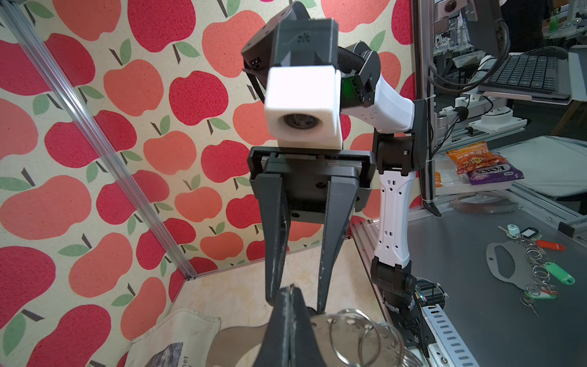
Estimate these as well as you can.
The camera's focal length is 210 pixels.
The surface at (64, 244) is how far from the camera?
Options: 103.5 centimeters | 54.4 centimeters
54.4 centimeters
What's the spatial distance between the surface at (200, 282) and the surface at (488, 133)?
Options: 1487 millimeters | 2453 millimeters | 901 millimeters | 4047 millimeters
1487 millimeters
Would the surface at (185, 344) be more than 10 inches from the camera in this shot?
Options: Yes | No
Yes
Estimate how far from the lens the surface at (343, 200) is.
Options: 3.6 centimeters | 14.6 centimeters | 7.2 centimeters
14.6 centimeters
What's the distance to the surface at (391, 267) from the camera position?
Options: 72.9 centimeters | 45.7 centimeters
45.7 centimeters
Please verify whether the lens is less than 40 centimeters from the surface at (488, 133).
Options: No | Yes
No
